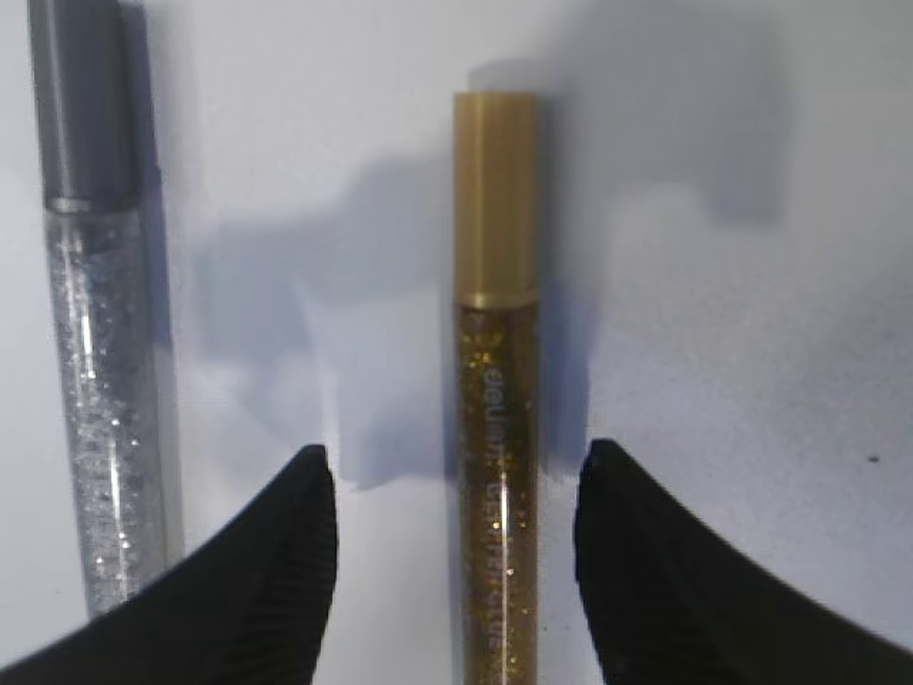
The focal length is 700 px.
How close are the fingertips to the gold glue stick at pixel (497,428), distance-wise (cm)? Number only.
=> 1.2
